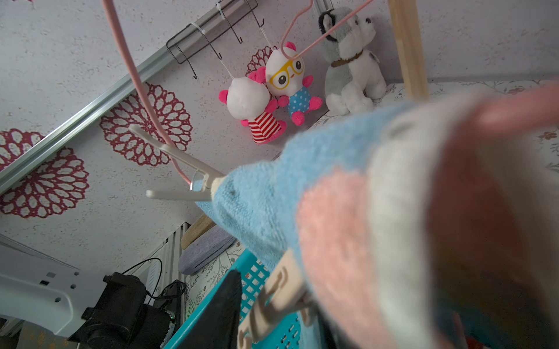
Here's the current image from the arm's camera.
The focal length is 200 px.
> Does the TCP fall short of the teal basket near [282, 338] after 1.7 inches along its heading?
Yes
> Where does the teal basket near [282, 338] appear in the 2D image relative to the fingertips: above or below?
Below
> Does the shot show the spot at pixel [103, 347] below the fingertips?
Yes
